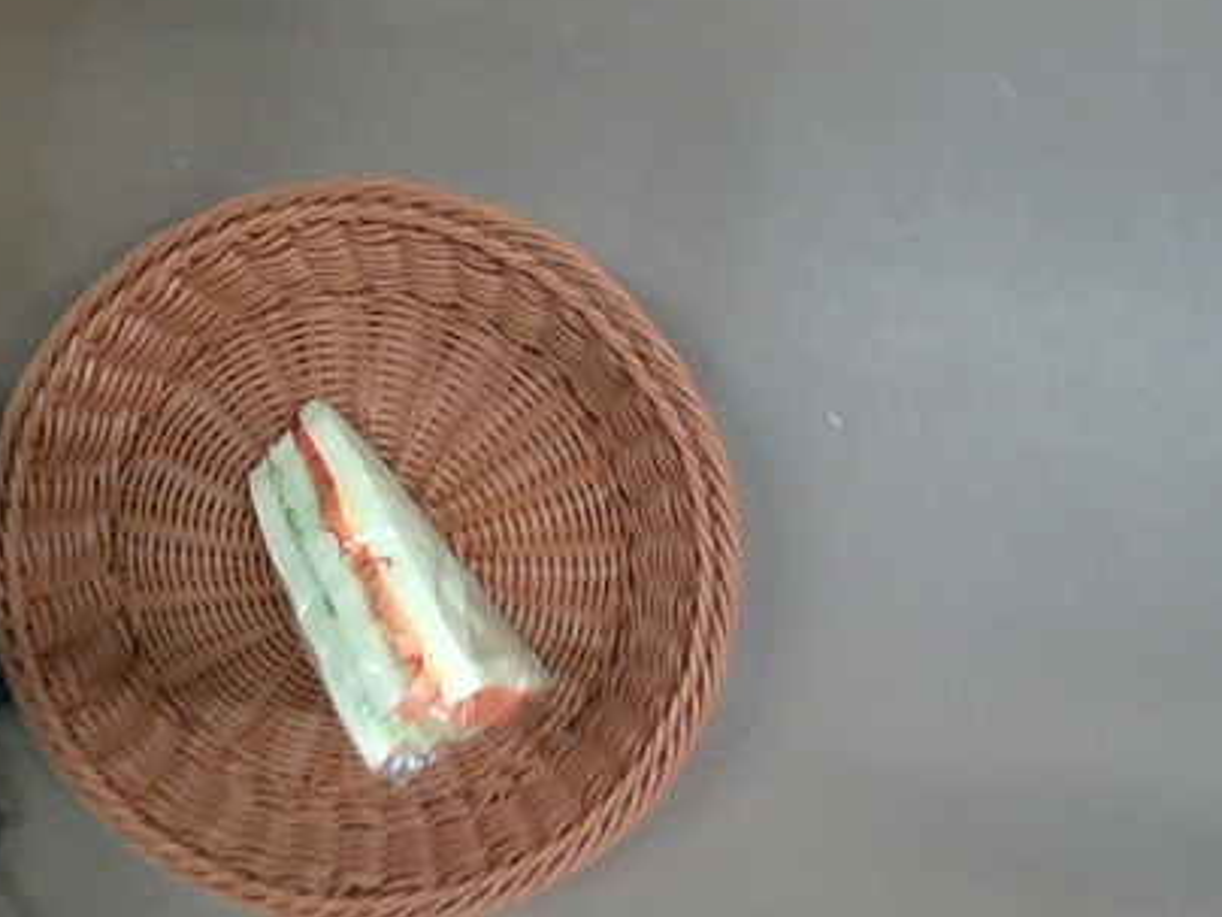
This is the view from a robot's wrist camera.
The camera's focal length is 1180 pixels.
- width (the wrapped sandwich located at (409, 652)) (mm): 61
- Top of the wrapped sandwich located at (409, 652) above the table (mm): 126
